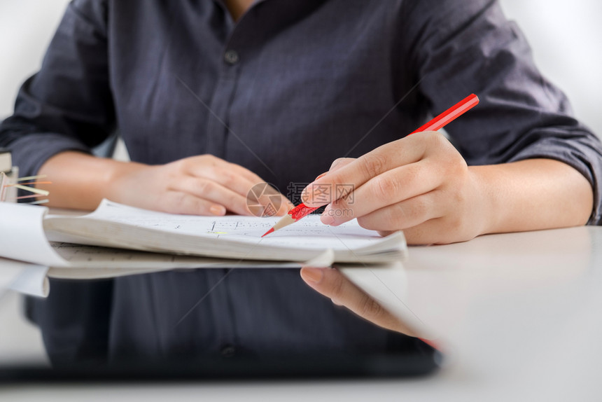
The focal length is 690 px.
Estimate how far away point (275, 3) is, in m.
0.650
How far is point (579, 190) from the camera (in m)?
0.518
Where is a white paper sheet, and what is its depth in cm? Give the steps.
Location: (246, 229)
Endpoints: (89, 214), (381, 239)
Span in pixels = √((381 - 89)² + (239 - 214)²) = 293 px
Actual span ≈ 19.2 cm
Depth = focal length · actual span / span in pixels = 690 · 19.2 / 293 = 45.2 cm
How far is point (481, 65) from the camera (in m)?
0.593
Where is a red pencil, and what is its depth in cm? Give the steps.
Location: (425, 127)
Endpoints: (262, 237), (478, 98)
Span in pixels = √((478 - 262)² + (237 - 98)²) = 257 px
Actual span ≈ 17.2 cm
Depth = focal length · actual span / span in pixels = 690 · 17.2 / 257 = 46.2 cm
